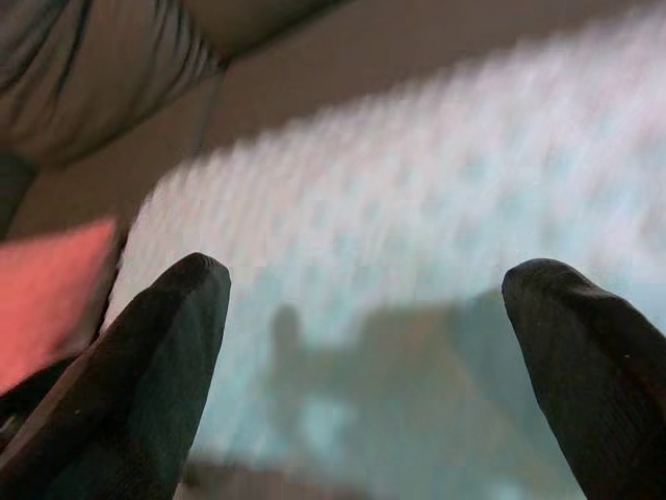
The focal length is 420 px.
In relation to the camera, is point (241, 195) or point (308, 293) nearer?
point (308, 293)

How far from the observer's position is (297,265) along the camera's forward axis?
0.185 m

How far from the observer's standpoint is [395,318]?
150 millimetres

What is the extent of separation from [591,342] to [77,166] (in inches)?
35.19

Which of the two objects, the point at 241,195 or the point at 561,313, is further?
the point at 241,195

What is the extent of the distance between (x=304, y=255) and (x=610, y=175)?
11.5cm

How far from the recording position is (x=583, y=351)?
0.073 meters

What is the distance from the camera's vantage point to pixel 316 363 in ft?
0.549

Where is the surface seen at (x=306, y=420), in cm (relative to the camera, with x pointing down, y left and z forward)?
(7.0, 1.1, 17.1)

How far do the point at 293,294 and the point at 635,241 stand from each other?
0.121m

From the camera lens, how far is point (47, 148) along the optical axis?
810mm

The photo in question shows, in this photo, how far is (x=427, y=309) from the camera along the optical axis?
143 mm

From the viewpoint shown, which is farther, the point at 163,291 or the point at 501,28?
the point at 501,28

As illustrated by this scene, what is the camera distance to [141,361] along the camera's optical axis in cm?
6.3

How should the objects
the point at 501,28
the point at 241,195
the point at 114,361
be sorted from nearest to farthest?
the point at 114,361 → the point at 241,195 → the point at 501,28

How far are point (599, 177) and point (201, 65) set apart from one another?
0.592m

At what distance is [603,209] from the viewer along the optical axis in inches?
4.67

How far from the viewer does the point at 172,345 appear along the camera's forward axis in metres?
0.070

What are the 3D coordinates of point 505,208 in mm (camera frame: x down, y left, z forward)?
(-12, -56, 136)

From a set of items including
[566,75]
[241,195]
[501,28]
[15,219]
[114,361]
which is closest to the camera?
[114,361]

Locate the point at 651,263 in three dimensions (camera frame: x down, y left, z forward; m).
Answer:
(0.004, -0.084, 0.110)

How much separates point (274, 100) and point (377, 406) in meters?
0.377

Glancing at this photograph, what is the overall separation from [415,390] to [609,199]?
8.1 centimetres
